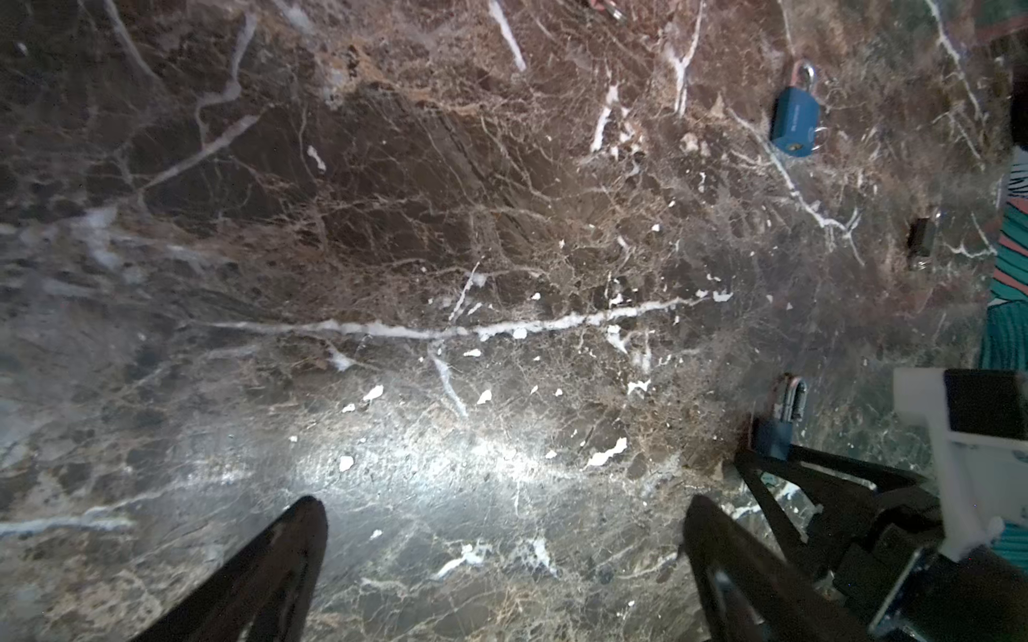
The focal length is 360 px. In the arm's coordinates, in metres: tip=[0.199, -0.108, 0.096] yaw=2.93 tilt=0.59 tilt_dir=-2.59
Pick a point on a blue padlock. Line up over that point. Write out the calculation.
Blue padlock: at (798, 110)
Where the gripper would land: (419, 411)
Error right in the picture ≈ 0.270 m
Error up in the picture ≈ 0.173 m
Picture right, in the arm's axes = (cos(yaw), sin(yaw)) = (cos(2.93), sin(2.93)) = (-0.978, 0.210)
Picture up, in the arm's axes = (-sin(yaw), cos(yaw)) = (-0.210, -0.978)
Move = error right * picture right + error up * picture up = 0.270 * (-0.978, 0.210) + 0.173 * (-0.210, -0.978) = (-0.300, -0.112) m
New position = tip + move = (0.199, -0.108) + (-0.300, -0.112) = (-0.101, -0.220) m
Length of the move = sqrt((-0.300)^2 + (-0.112)^2) = 0.320 m
Lined up already (within 0.02 m)? 0.320 >= 0.02, so no
